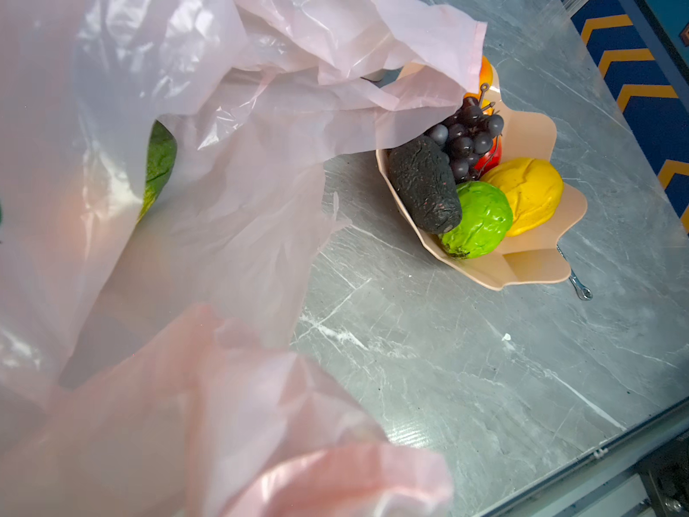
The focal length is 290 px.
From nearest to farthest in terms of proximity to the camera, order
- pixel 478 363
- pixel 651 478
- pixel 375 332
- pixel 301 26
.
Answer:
pixel 301 26 → pixel 375 332 → pixel 478 363 → pixel 651 478

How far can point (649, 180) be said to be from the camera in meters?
0.569

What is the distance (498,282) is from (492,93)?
0.723 ft

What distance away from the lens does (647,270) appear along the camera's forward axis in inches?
18.96

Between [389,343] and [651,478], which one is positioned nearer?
[389,343]

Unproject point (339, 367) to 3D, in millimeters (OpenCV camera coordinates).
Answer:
(-5, 89, 254)

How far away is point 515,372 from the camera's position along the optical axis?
33.0 centimetres

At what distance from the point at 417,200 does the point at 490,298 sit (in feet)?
0.520

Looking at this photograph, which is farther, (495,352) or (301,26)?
(495,352)

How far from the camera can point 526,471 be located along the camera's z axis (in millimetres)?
302

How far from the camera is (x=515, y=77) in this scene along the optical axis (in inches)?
19.91

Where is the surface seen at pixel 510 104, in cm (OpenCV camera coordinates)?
(25.4, -22.3, 47.6)

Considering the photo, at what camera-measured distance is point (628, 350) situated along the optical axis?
413 millimetres

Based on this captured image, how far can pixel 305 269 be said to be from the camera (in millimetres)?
266

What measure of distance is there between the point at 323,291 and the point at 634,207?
1.836 ft

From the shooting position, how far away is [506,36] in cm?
53.7

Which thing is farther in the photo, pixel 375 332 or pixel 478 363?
pixel 478 363

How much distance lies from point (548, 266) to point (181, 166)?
0.364m

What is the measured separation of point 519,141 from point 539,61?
0.965ft

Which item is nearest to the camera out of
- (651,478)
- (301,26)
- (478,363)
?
(301,26)

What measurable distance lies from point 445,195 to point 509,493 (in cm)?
26.3

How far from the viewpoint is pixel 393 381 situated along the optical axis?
27.1cm

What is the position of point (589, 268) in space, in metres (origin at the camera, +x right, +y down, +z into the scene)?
(0.328, 0.012, 0.431)
